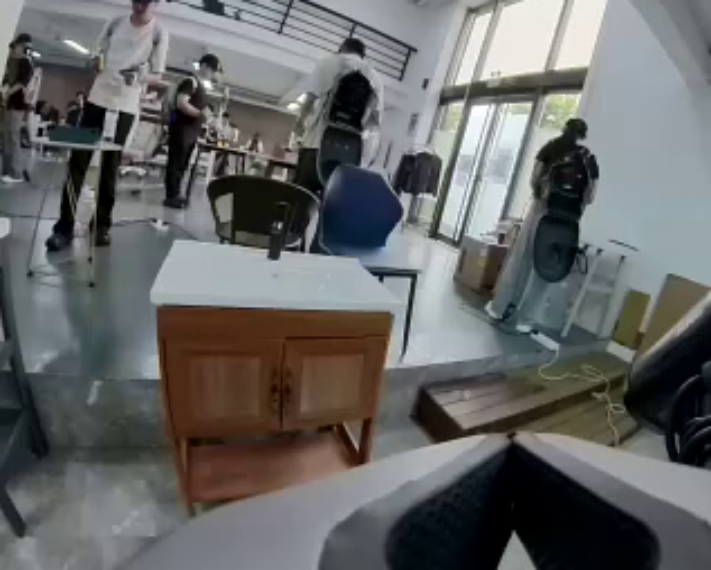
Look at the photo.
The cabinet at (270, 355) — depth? I'd estimate 88.3cm.
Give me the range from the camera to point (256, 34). Point (256, 34) sits about 553.8cm away.
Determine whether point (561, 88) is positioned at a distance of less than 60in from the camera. no
